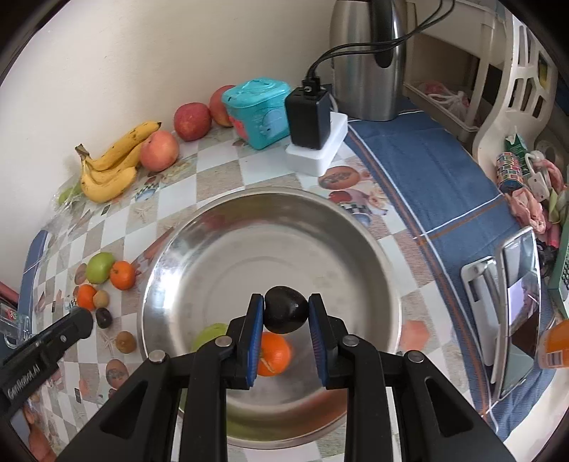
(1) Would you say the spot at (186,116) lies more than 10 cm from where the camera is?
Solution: yes
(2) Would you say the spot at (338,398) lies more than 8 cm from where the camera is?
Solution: yes
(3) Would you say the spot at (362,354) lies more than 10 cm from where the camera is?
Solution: no
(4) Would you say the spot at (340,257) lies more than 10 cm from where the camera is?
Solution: yes
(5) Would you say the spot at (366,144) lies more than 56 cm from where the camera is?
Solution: no
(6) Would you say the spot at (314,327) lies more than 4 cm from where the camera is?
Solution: yes
